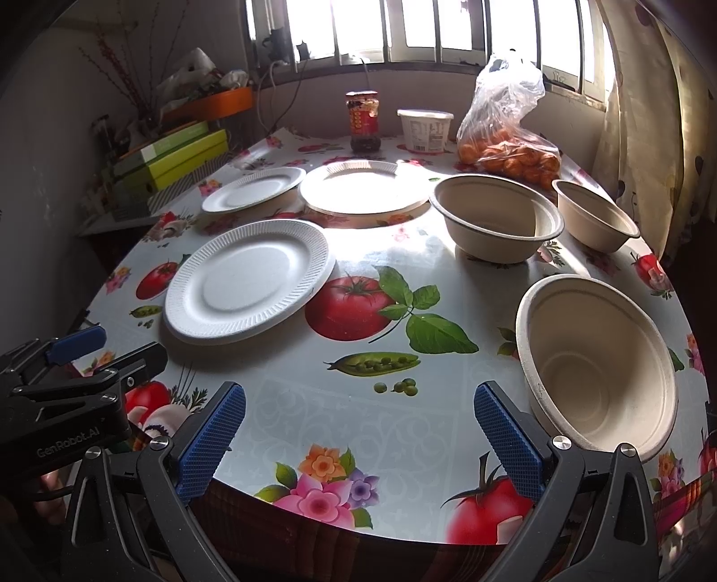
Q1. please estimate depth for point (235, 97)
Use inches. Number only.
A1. 22.2

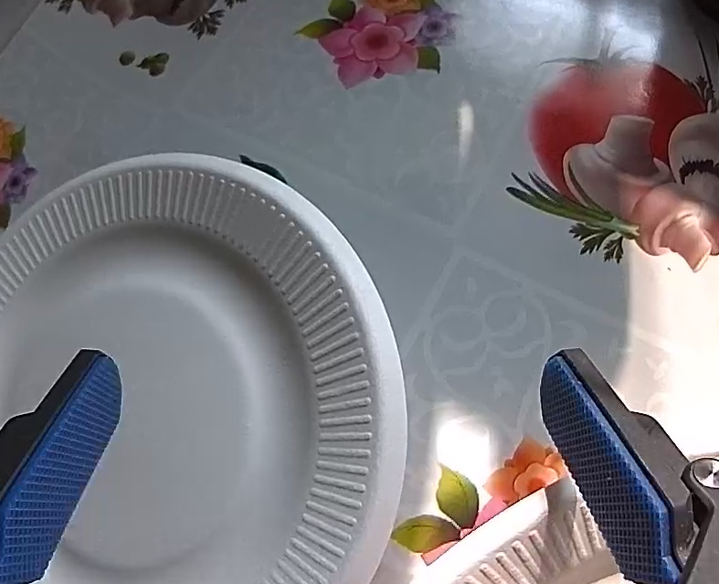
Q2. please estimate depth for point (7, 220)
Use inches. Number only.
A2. 7.9

